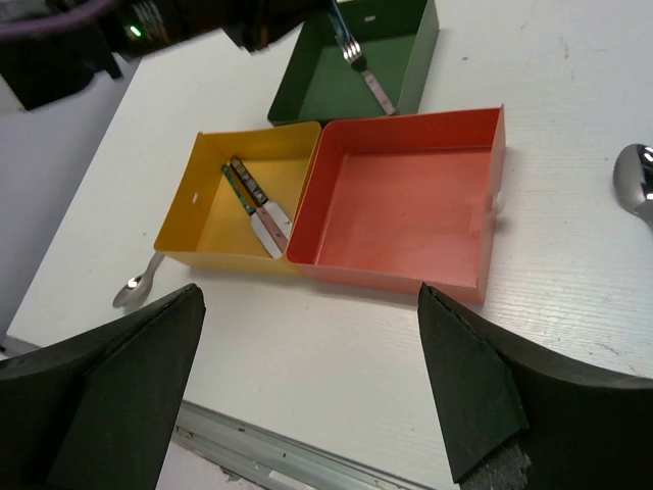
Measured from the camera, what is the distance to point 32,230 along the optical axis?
29.73 inches

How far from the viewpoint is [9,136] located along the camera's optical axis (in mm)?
713

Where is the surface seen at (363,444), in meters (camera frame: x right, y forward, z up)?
(0.035, 0.375, -0.182)

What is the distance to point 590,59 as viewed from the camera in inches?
16.91

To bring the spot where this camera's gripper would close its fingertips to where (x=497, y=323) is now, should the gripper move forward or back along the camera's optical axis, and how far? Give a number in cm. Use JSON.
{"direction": "forward", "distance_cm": 21.7}

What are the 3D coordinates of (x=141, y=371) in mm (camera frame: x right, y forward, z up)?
(-47, 100, -30)

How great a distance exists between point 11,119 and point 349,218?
2.204 ft

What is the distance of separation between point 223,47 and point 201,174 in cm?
32.9

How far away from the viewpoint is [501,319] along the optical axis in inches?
14.41

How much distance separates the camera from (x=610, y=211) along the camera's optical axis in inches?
14.23

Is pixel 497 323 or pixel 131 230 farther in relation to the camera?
pixel 131 230

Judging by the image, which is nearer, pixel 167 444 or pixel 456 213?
pixel 167 444

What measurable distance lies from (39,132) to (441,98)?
2.424 ft

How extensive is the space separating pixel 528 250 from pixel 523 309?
0.058 meters

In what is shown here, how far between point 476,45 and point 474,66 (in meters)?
0.036

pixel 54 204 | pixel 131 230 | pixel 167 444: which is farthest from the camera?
pixel 54 204

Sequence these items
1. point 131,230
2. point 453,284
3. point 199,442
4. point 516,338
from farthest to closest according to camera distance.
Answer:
1. point 131,230
2. point 199,442
3. point 453,284
4. point 516,338

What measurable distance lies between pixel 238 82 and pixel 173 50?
0.847ft

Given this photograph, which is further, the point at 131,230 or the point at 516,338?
the point at 131,230

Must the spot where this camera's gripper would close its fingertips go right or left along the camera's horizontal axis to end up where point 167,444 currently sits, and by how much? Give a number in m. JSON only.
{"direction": "left", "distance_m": 0.041}

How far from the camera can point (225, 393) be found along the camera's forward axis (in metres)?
0.459

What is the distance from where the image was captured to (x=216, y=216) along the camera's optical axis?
0.576 metres

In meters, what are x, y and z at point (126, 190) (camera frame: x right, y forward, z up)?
(-0.356, 0.703, 0.108)

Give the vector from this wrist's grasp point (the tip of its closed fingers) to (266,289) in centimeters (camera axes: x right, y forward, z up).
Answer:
(-6.7, 34.1, -3.0)

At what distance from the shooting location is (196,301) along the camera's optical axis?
0.142 metres

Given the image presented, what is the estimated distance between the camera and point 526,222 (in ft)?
1.280

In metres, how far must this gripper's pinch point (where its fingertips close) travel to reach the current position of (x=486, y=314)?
0.276
